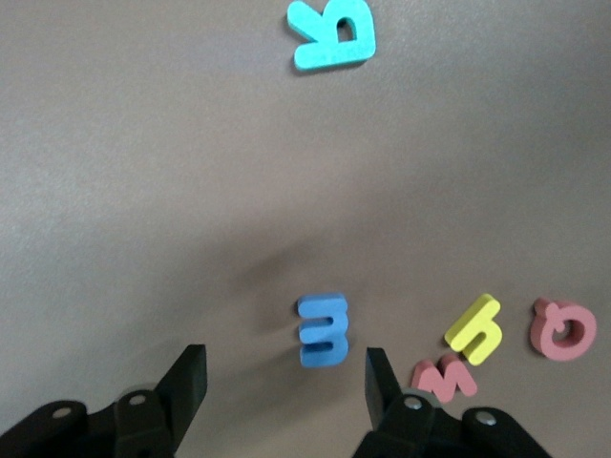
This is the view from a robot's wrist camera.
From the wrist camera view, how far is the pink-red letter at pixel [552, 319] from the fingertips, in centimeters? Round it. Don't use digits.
fourteen centimetres

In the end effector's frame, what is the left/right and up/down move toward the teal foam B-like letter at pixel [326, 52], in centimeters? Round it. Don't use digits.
right two centimetres, then up fourteen centimetres

